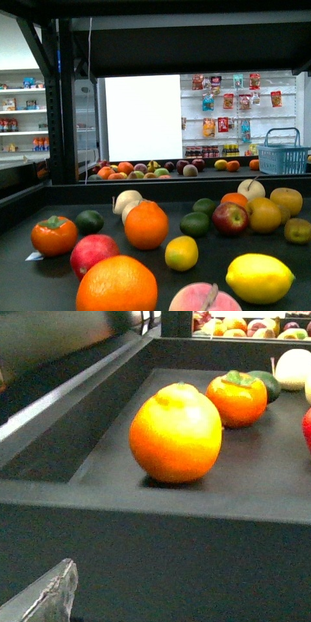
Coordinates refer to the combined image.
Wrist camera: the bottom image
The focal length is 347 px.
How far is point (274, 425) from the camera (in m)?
0.498
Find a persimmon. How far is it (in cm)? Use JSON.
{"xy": [238, 397], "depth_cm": 45.3}
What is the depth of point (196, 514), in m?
0.177
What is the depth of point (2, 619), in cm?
7.2
